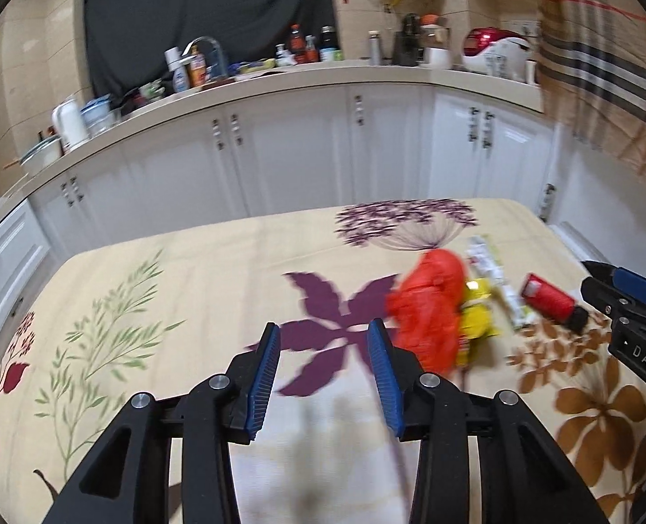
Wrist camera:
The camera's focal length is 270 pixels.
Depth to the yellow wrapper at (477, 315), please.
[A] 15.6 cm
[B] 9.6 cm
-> [A] 15.6 cm
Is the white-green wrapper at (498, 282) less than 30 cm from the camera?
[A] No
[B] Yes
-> [B] Yes
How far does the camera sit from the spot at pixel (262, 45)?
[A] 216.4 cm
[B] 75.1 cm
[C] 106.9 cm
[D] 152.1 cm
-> [C] 106.9 cm
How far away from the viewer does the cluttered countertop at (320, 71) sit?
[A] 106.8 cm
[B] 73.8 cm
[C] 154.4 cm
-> [B] 73.8 cm
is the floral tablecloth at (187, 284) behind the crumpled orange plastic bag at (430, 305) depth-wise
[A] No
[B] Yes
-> [B] Yes
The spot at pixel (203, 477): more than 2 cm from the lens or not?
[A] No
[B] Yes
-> [B] Yes
